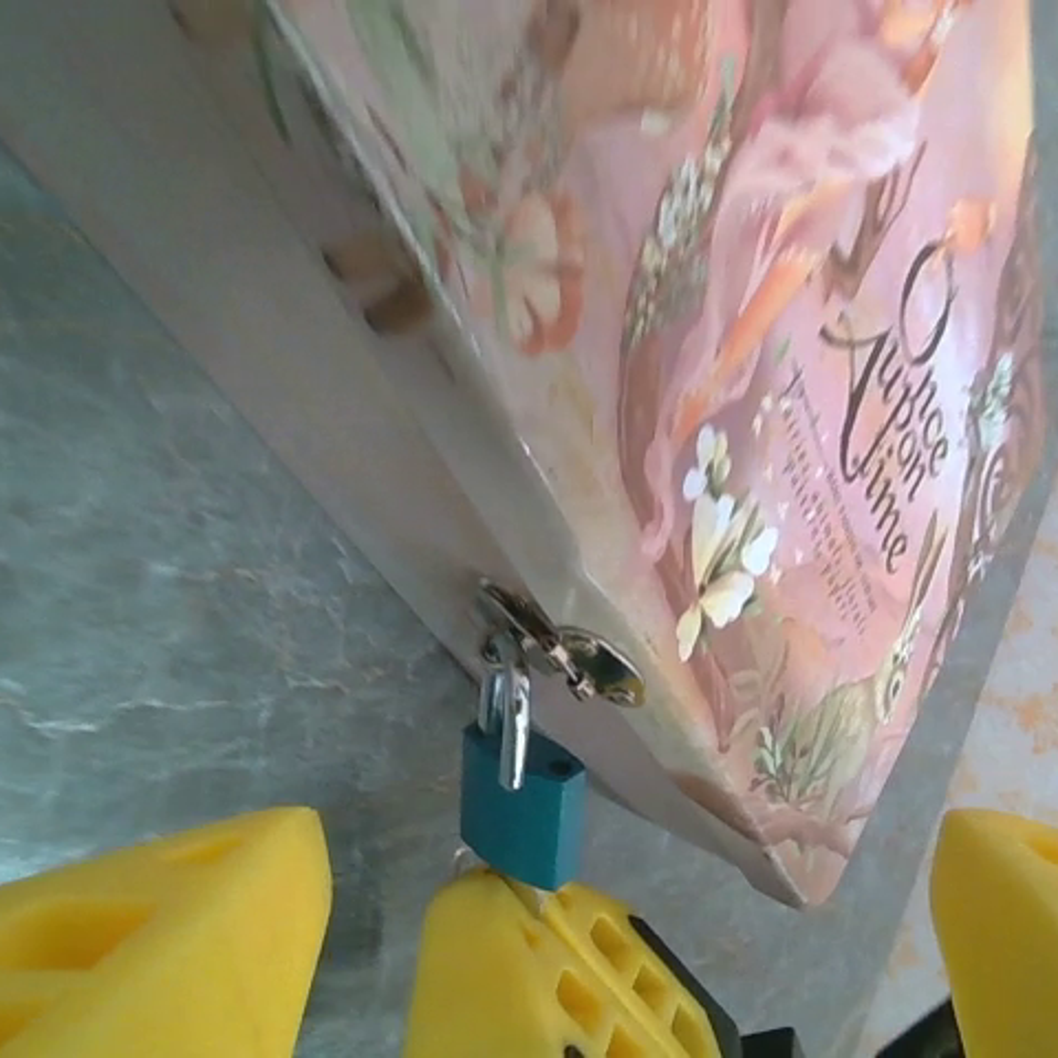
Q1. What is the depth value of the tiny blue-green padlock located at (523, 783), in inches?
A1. The tiny blue-green padlock located at (523, 783) sits about 5.9 in away.

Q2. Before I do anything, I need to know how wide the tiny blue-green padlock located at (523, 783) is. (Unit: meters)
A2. I'd say 0.022 m.

